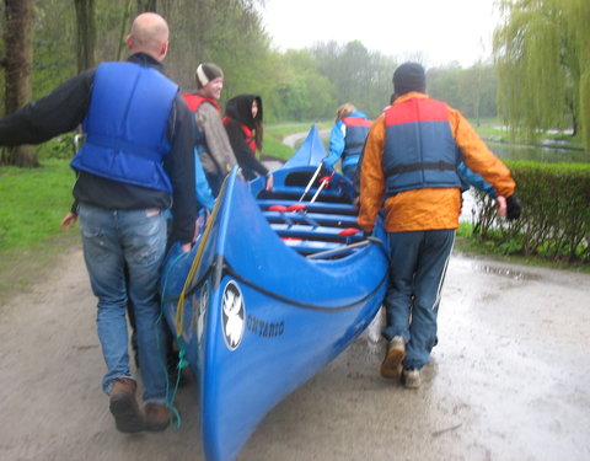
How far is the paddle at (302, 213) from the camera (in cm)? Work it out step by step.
Opposite edges: (288, 206), (319, 226)
Real size ≈ 33.5 cm
Size in the image = sqrt((319 - 288)^2 + (226 - 206)^2) = 37 px
Focal length ≈ 600 px
Distance = focal length * real size / size in the image = 600 * 33.5 / 37 = 543.2 cm
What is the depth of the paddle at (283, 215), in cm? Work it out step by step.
Opposite edges: (269, 206), (293, 224)
Real size ≈ 27.2 cm
Size in the image = sqrt((293 - 269)^2 + (224 - 206)^2) = 30 px
Distance = focal length * real size / size in the image = 600 * 27.2 / 30 = 544.0 cm
